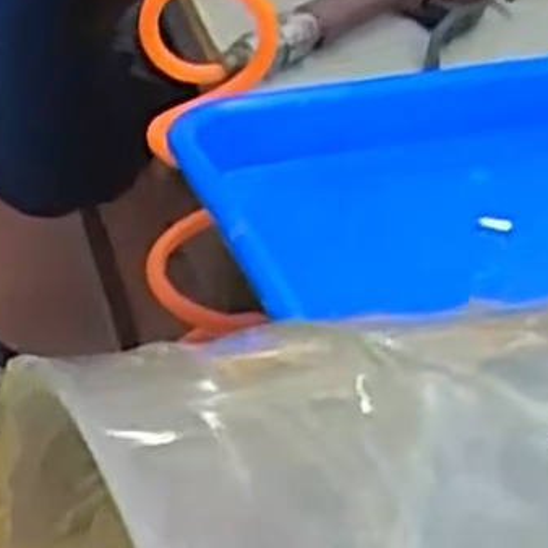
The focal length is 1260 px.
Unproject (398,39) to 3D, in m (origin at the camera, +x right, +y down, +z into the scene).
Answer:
(0.062, -0.118, 0.640)

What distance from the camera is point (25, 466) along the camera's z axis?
0.215m

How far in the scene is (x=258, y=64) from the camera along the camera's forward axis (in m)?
0.555

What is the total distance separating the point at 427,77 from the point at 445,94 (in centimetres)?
1.6

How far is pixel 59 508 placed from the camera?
0.237 meters

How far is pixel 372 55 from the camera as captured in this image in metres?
0.634

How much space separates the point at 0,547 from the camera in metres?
0.247

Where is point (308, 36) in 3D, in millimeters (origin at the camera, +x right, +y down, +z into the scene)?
(17, -116, 616)

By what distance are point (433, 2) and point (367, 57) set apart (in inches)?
2.03

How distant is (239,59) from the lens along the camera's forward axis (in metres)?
0.574

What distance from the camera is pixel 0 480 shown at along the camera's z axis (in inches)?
8.64

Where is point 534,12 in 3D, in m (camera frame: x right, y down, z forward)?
(0.140, -0.141, 0.691)

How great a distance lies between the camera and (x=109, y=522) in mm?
252

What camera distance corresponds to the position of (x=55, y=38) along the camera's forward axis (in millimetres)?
1120
